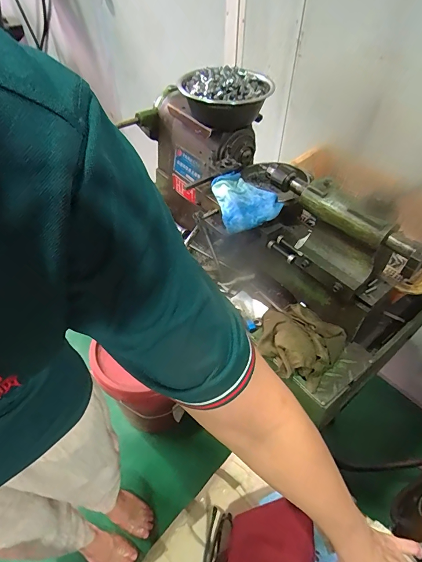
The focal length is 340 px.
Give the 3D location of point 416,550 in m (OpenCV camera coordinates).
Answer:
(0.237, 0.311, 0.396)

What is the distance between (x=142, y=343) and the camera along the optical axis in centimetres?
19.3

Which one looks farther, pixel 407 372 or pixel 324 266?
pixel 407 372

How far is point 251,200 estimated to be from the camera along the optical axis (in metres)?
0.58

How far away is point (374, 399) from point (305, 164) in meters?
0.89

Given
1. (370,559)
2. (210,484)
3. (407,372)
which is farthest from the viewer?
(407,372)

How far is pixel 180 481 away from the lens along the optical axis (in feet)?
3.52

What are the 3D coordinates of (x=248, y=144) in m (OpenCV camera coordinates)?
(0.074, -0.268, 0.672)

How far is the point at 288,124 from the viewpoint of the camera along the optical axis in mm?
1233

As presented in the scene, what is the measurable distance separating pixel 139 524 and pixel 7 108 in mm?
1161

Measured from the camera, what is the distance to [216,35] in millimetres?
1208

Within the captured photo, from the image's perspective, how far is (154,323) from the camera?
0.603ft

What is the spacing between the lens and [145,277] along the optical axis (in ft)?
0.56

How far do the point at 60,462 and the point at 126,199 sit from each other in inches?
20.58

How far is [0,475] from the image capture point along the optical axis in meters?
0.42

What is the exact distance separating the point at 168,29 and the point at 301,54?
748 millimetres

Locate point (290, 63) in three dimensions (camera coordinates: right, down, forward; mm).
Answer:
(241, -658, 1038)

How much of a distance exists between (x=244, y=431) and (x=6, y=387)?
0.550 feet

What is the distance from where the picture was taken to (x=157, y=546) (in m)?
0.45

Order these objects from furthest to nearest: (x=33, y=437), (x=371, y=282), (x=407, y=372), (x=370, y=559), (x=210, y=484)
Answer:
1. (x=407, y=372)
2. (x=371, y=282)
3. (x=210, y=484)
4. (x=33, y=437)
5. (x=370, y=559)

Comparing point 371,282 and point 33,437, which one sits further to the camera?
point 371,282

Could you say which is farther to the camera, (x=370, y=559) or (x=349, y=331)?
(x=349, y=331)

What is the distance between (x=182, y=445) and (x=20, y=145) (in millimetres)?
1173
